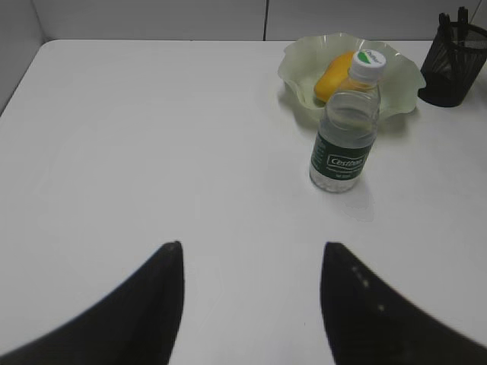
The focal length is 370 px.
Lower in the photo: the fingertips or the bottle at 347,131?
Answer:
the fingertips
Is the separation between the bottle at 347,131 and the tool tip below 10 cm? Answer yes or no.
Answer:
no
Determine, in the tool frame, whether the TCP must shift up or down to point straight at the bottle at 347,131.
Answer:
down
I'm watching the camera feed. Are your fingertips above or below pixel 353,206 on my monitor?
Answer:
below
